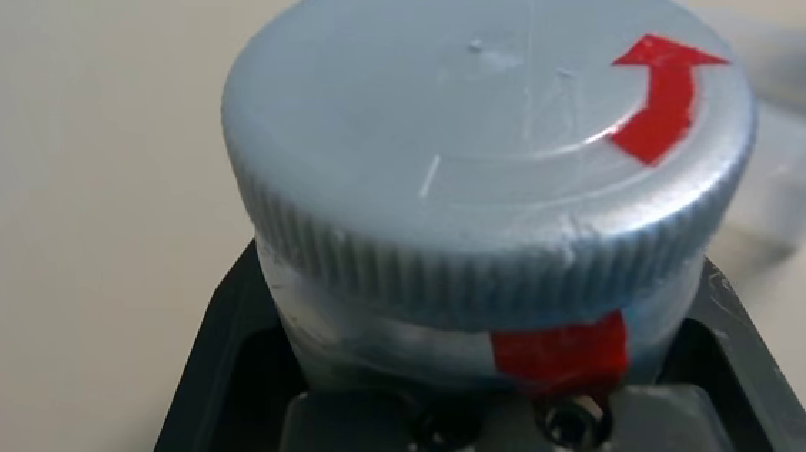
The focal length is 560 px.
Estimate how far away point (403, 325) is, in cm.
6.2
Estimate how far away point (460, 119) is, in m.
0.07
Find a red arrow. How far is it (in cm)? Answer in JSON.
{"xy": [662, 123], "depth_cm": 6.2}
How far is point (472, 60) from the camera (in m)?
0.07
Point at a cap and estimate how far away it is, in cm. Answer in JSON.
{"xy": [478, 144], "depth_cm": 6.2}
